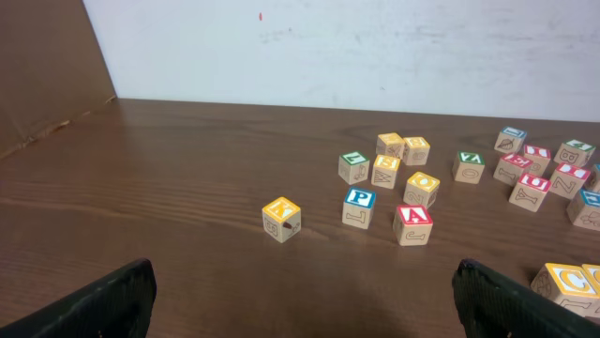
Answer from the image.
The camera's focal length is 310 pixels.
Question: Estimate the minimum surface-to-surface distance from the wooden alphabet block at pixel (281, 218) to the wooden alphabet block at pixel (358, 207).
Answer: 47 mm.

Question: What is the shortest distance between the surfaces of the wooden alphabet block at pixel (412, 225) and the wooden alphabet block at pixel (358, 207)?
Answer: 22 mm.

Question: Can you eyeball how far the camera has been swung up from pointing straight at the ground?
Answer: 56 degrees.

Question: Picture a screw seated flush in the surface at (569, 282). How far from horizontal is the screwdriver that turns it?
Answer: 89 degrees.

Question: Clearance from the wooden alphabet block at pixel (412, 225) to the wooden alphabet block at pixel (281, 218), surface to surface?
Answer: 96 mm.

